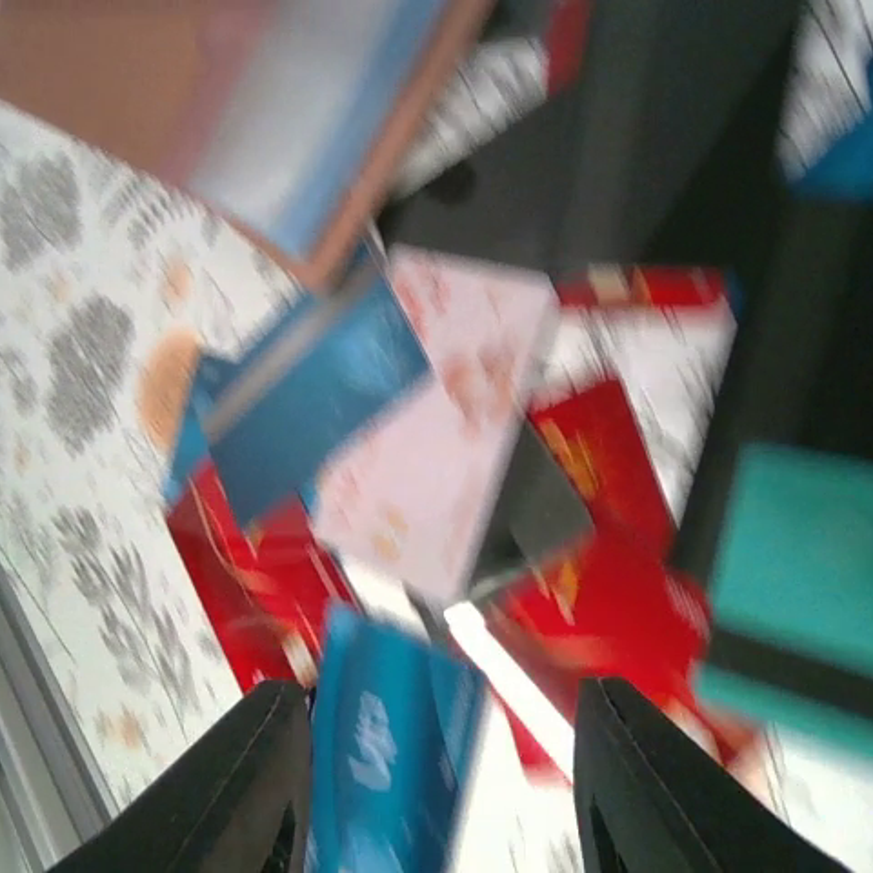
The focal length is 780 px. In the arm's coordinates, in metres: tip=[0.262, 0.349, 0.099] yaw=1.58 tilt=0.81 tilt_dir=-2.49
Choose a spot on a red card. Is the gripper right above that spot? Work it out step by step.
Red card: at (270, 582)
Where the gripper would land: (677, 660)
Offset right in the picture ≈ -0.124 m
Offset up in the picture ≈ 0.017 m
Picture right, in the arm's axes = (cos(yaw), sin(yaw)) = (cos(1.58), sin(1.58)) = (-0.009, 1.000)
Picture up, in the arm's axes = (-sin(yaw), cos(yaw)) = (-1.000, -0.009)
Move = offset right × picture right + offset up × picture up = -0.124 × (-0.009, 1.000) + 0.017 × (-1.000, -0.009) = (-0.016, -0.124) m
New position = tip + move = (0.262, 0.349) + (-0.016, -0.124) = (0.246, 0.225) m
Distance to move = √((-0.016)² + (-0.124)²) = 0.125 m
Lined up (within 0.02 m)? 0.125 ≥ 0.02, so no
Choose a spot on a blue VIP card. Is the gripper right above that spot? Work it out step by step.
Blue VIP card: at (397, 695)
Where the gripper would land: (677, 660)
Offset right in the picture ≈ -0.075 m
Offset up in the picture ≈ -0.012 m
Picture right, in the arm's axes = (cos(yaw), sin(yaw)) = (cos(1.58), sin(1.58)) = (-0.009, 1.000)
Picture up, in the arm's axes = (-sin(yaw), cos(yaw)) = (-1.000, -0.009)
Move = offset right × picture right + offset up × picture up = -0.075 × (-0.009, 1.000) + (-0.012) × (-1.000, -0.009) = (0.013, -0.075) m
New position = tip + move = (0.262, 0.349) + (0.013, -0.075) = (0.275, 0.274) m
Distance to move = √(0.013² + (-0.075)²) = 0.076 m
Lined up (within 0.02 m)? 0.076 ≥ 0.02, so no
